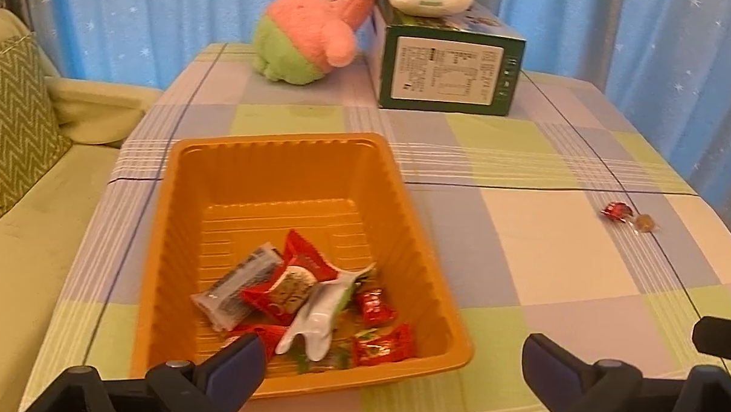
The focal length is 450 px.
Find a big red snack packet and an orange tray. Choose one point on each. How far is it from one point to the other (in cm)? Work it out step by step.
Big red snack packet: pixel (280, 296), depth ≈ 32.4 cm
Orange tray: pixel (233, 195), depth ≈ 43.6 cm
Gap in the image plane ≈ 11.5 cm
Depth gap = 43.6 - 32.4 = 11.2 cm
Straight-line distance = √(gap in the image plane² + depth gap²) = √(11.5² + 11.2²) = 16.1 cm
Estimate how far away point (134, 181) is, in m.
0.45
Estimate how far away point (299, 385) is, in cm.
24.4
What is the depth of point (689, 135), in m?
0.95
